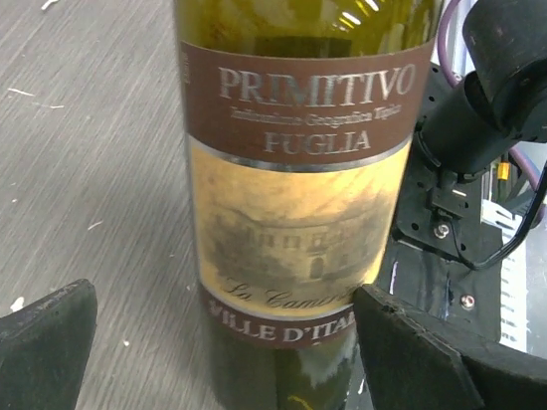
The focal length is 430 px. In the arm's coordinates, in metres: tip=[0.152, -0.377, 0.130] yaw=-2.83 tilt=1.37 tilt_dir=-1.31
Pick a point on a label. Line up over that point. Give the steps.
Label: at (297, 190)
Where the gripper would land: (224, 293)
Gap right in the picture ~ 0.012 m
Gap up in the picture ~ 0.013 m
Picture right, in the arm's axes = (cos(yaw), sin(yaw)) = (cos(-2.83), sin(-2.83)) = (-0.952, -0.307)
Picture up, in the arm's axes = (-sin(yaw), cos(yaw)) = (0.307, -0.952)
Move = gap right * picture right + gap up * picture up = 0.012 * (-0.952, -0.307) + 0.013 * (0.307, -0.952) = (-0.007, -0.016) m
New position = tip + move = (0.152, -0.377) + (-0.007, -0.016) = (0.145, -0.393) m
Length of the move = sqrt((-0.007)**2 + (-0.016)**2) = 0.017 m
Lined up before the move (within 0.02 m)? 0.017 < 0.02, so yes
